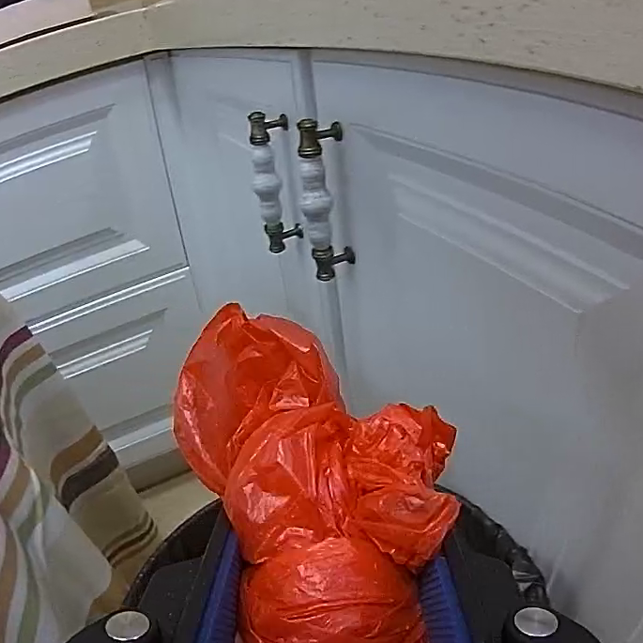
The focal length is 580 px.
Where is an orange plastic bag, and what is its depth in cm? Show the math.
Location: (333, 506)
Edges: (225, 509), (457, 509)
Apparent span = 457 - 225 = 232 px
True span ≈ 4.4 cm
Depth = focal length · true span / apparent span = 580 · 4.4 / 232 = 11.0 cm
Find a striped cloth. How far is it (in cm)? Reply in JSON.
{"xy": [0, 528], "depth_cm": 25.9}
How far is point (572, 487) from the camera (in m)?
0.282
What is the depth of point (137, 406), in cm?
90.6
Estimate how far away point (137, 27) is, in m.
0.592
